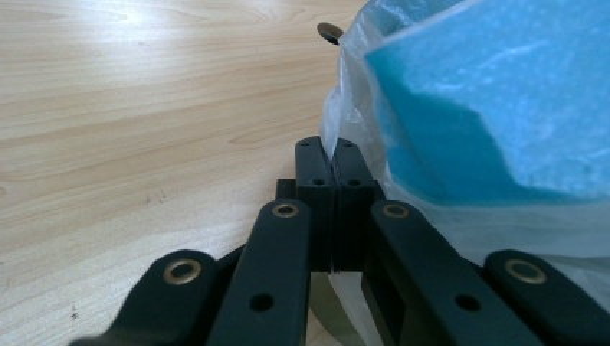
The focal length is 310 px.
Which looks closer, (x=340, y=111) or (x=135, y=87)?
(x=340, y=111)

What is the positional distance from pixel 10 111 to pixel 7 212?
0.260ft

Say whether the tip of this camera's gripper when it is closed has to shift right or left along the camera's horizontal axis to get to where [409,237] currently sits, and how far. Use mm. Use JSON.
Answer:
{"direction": "right", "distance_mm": 18}

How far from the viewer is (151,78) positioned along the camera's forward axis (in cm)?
28.1

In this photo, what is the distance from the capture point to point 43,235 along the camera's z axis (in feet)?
0.623

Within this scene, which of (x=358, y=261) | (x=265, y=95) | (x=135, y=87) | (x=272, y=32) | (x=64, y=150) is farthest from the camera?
(x=272, y=32)

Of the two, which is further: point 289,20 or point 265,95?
point 289,20

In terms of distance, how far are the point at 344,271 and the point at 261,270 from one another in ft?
0.142

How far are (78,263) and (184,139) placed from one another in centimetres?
11.7

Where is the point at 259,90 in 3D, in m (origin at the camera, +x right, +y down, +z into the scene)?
(-0.047, -0.087, 0.326)

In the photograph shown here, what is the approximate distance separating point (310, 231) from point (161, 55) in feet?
0.973

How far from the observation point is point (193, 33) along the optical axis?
0.332m

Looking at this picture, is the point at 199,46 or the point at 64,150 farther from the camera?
the point at 199,46

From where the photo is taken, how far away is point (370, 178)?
0.092 metres

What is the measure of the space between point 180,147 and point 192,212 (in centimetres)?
5.9

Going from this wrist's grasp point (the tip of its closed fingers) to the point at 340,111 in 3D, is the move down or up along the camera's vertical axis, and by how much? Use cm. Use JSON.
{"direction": "up", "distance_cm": 2.3}

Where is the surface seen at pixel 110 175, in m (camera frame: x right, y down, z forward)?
(-0.140, 0.001, 0.223)

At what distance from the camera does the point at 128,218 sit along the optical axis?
0.700 ft

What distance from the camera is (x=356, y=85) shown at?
0.148 meters

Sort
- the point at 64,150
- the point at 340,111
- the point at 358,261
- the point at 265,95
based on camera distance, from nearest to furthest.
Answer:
the point at 358,261 < the point at 340,111 < the point at 64,150 < the point at 265,95

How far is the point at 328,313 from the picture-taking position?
0.227 m

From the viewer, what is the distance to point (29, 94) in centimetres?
23.1

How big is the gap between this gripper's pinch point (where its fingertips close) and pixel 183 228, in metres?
0.155

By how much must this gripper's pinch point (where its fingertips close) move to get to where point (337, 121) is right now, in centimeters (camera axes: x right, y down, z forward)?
(0.9, -1.7, 2.7)

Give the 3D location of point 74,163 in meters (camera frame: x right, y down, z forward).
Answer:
(-0.163, -0.007, 0.218)

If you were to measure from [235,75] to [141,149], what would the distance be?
0.421 ft

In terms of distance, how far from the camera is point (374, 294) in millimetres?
78
